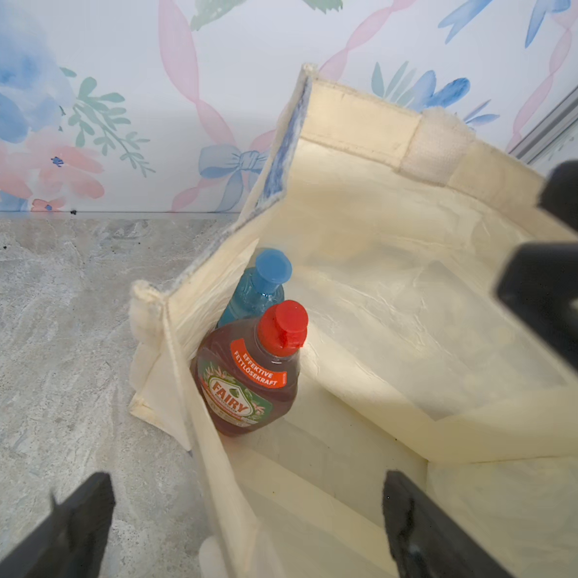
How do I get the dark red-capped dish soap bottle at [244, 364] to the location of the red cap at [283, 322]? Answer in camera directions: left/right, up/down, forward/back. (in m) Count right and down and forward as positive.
(+0.024, -0.029, -0.031)

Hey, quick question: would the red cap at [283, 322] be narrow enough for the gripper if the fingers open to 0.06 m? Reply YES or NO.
YES.

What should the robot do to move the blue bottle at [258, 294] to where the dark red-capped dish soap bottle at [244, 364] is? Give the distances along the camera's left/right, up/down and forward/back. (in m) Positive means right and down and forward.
(-0.010, +0.046, -0.044)

